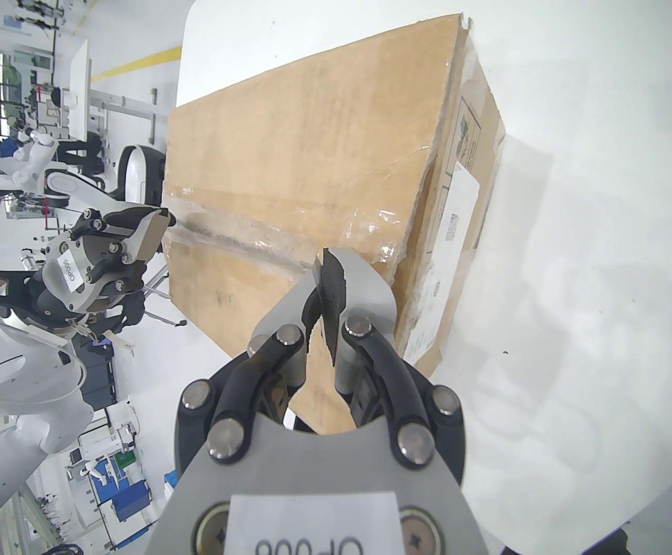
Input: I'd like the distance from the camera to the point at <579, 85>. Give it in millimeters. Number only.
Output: 166
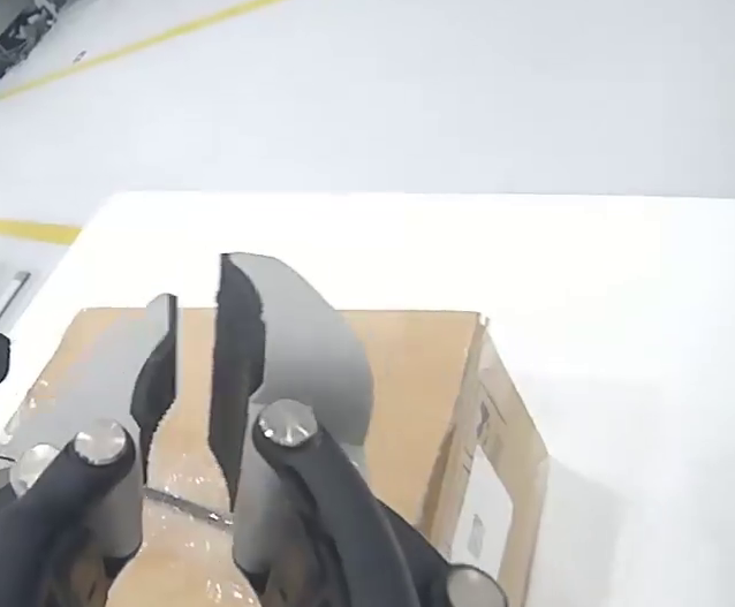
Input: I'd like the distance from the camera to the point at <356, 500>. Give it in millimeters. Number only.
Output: 77
